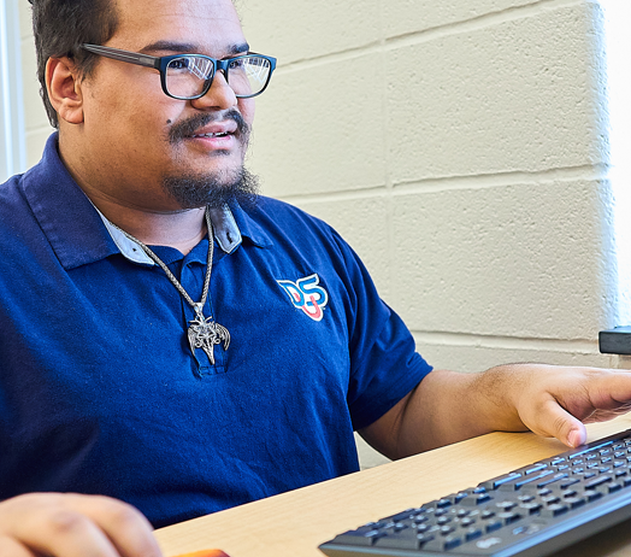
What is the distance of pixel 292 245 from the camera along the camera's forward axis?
1.42 meters

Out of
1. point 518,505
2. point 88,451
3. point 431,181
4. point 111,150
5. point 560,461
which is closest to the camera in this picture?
point 518,505

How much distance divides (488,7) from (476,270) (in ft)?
1.43

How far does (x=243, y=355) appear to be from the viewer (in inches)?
48.2

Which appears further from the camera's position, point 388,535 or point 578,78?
point 578,78

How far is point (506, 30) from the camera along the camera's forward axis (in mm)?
1492

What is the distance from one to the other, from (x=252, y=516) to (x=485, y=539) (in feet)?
0.90

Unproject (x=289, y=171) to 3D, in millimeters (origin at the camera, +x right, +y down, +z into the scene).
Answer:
(-53, -224, 1980)

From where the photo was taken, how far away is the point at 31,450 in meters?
1.12

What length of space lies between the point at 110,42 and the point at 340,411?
2.02 feet

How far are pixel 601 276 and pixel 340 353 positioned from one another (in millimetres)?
419

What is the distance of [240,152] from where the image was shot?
1.37 m

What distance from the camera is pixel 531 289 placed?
1.50 m

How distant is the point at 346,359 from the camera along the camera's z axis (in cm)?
137

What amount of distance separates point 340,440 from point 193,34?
0.61 meters

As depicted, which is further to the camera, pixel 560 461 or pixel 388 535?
pixel 560 461

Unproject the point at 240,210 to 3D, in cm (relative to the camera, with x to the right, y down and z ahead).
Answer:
(-11, -10, 142)

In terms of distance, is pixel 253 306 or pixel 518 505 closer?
pixel 518 505

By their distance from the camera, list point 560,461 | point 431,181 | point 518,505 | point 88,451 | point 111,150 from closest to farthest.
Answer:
point 518,505 < point 560,461 < point 88,451 < point 111,150 < point 431,181

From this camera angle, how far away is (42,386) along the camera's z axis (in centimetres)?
111

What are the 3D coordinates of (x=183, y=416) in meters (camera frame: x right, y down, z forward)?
(-0.16, 0.16, 1.14)

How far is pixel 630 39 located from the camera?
1.40 m

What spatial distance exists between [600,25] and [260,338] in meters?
0.69
